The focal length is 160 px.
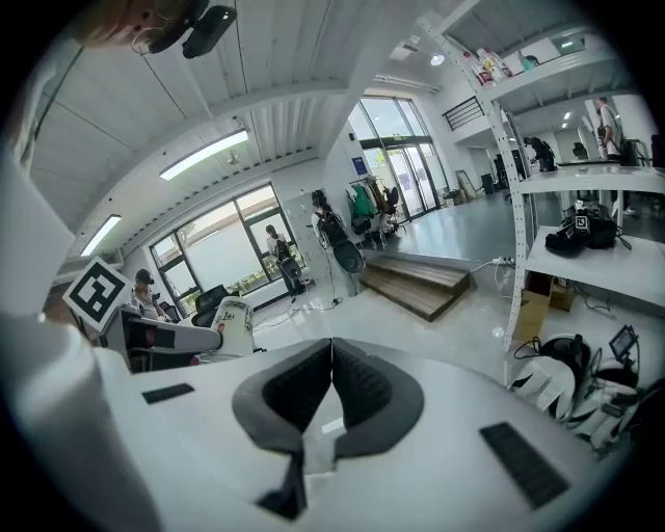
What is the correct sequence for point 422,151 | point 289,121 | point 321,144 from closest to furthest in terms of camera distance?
point 289,121 < point 321,144 < point 422,151

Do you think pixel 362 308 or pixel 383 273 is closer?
pixel 362 308

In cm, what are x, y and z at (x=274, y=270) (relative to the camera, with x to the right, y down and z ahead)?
(-131.8, 17.5, 360.0)

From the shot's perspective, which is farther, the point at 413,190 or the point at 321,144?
the point at 413,190

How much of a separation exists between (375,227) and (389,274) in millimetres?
1819

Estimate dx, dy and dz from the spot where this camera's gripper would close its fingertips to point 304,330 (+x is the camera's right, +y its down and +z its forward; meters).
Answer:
(-0.325, 0.829, 1.832)

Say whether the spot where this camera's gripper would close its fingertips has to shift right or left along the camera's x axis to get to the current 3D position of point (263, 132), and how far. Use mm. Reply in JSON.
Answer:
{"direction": "left", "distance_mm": 1057}

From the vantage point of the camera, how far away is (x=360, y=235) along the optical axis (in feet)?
12.25

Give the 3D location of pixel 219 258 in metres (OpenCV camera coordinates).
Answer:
(-2.598, -0.119, 3.247)

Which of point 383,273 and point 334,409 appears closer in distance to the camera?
point 334,409

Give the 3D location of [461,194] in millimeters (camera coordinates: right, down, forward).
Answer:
(4804, -2508, 4487)

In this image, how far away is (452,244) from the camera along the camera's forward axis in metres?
1.84

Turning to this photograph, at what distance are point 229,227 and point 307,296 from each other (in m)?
2.42

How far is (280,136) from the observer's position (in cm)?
224.8

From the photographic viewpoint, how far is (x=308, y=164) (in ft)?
10.60

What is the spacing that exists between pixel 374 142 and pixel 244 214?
4.16 meters

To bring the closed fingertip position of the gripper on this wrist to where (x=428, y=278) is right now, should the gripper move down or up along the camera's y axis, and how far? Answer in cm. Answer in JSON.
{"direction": "down", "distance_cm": 11.9}

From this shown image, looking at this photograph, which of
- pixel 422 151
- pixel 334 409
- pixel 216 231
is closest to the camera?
pixel 334 409

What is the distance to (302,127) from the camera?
223.2 centimetres

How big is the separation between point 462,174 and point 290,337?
25.269ft

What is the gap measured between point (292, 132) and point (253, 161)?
3.279ft

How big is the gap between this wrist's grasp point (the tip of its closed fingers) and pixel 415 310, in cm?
159.4

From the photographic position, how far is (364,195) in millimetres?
3247

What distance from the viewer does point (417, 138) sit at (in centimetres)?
431.0

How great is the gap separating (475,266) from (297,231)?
2789 millimetres

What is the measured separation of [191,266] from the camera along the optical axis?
3.07 meters

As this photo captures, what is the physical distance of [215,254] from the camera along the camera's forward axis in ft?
10.54
